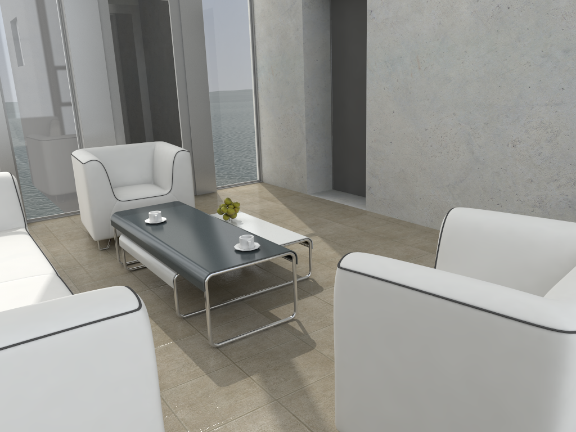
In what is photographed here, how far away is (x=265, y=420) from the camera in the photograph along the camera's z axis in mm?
1866

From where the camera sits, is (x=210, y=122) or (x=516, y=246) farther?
(x=210, y=122)

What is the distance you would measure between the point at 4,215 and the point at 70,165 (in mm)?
1775

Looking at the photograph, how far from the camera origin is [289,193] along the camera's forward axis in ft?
17.9

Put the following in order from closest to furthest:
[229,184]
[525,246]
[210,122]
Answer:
[525,246] → [210,122] → [229,184]

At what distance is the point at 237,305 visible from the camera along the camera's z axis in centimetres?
282

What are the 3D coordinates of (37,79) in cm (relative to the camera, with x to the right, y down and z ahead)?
(-226, -123, 450)

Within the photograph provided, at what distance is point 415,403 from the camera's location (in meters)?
1.40

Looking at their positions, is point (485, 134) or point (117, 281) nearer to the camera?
point (117, 281)

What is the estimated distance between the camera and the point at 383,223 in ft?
13.9

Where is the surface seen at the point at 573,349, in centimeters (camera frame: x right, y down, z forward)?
(62, 29, 109)

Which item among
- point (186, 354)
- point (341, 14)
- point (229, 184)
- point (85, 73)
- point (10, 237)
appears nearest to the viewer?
point (186, 354)

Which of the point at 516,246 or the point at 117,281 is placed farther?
the point at 117,281

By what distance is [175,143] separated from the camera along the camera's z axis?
5285mm

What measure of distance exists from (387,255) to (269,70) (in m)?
2.91

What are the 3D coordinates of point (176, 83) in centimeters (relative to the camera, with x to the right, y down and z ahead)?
(-116, -137, 516)

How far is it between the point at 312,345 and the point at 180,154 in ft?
7.12

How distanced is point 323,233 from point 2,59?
10.3 feet

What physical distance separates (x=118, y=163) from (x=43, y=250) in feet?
3.02

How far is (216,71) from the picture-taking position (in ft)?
18.0

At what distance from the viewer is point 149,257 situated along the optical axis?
2.88m

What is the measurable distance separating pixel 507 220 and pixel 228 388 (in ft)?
4.21

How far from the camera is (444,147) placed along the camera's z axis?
3806 millimetres
